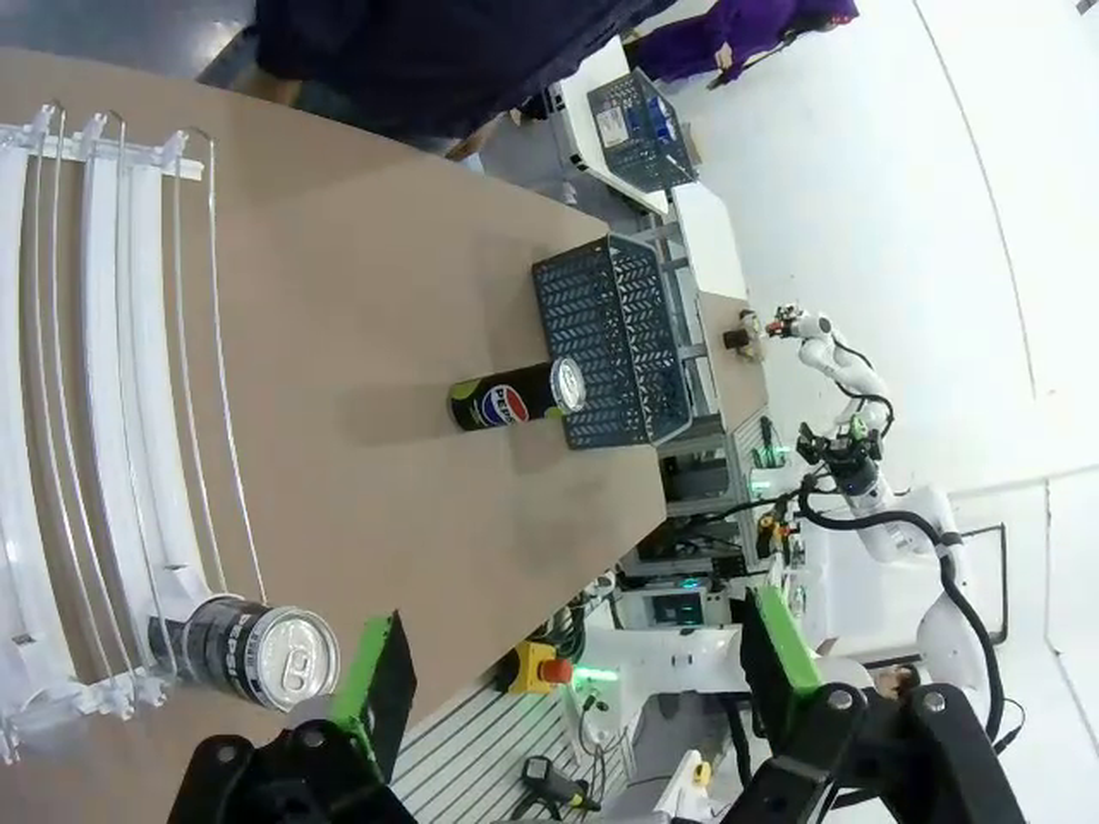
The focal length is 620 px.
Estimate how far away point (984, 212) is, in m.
3.608
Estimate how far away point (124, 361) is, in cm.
34.1
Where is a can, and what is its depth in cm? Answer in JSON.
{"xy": [543, 390], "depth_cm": 60.6}
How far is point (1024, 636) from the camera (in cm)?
368.0
